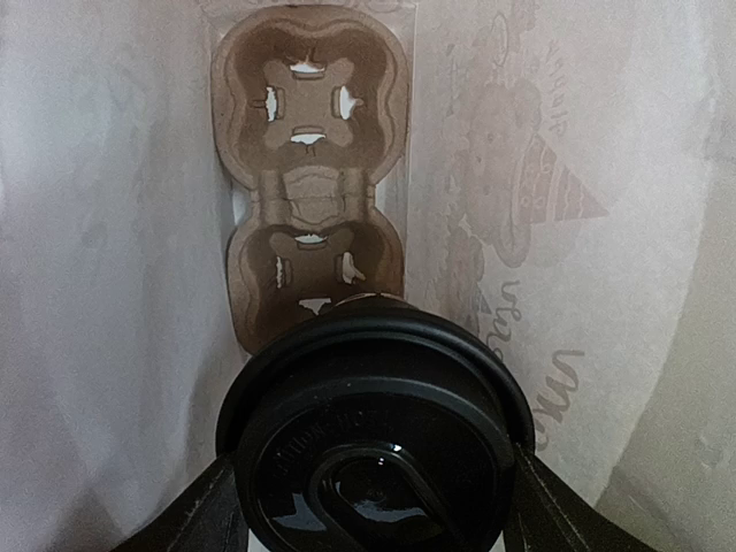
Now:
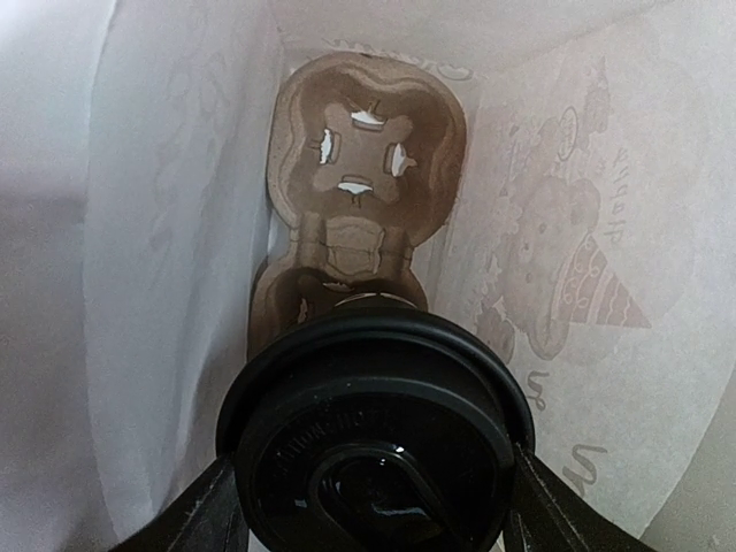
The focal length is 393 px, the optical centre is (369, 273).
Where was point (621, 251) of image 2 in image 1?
[567, 139]
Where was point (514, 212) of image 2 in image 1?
[465, 132]
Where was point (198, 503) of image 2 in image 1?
on the gripper
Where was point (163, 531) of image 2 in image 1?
on the gripper
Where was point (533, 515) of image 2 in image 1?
on the gripper
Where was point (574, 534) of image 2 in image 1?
on the gripper
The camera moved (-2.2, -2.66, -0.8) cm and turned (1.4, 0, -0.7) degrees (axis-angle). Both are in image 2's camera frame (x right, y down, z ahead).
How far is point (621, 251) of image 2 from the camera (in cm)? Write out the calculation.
Match in image 1: (567, 139)
Lens distortion: too large to triangulate
Depth by eye ≈ 10.2 cm
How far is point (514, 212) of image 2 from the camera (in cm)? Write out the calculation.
Match in image 1: (465, 132)
Lens distortion: too large to triangulate
Depth by eye ≈ 15.7 cm
